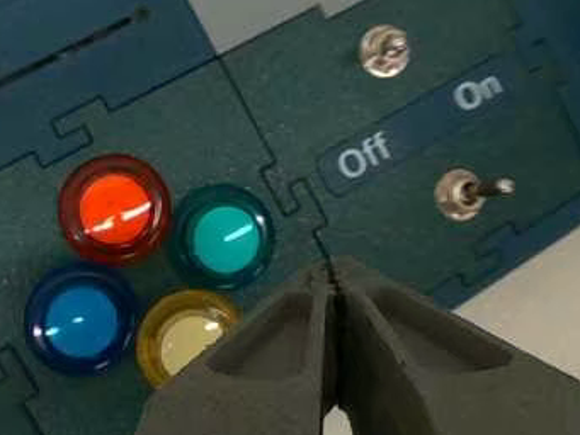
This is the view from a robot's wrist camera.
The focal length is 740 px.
Input: If we moved the blue button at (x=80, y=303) instead of the camera, which way sideways would it need to go to be horizontally centred in the photo?
Output: Right
Input: Quick check: is the blue button narrow enough for fingers that open to 1.4 cm? (yes/no)
Output: No
